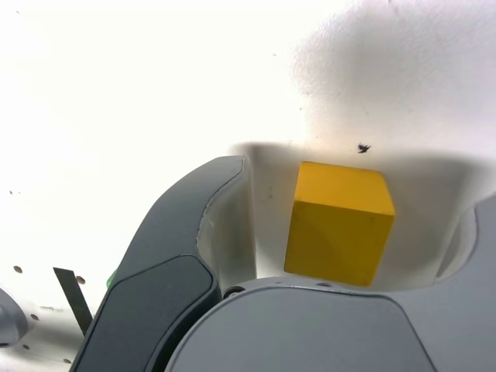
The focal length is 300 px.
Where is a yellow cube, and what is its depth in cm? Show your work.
Pixel: (339, 225)
Edge pixels: (291, 217), (390, 232)
Apparent size = sqrt((390 - 291)^2 + (232 - 217)^2) = 100 px
True size ≈ 4.0 cm
Depth = focal length * true size / apparent size = 300 * 4.0 / 100 = 12.0 cm
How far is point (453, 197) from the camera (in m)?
0.15
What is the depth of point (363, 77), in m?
0.13
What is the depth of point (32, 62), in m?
0.17
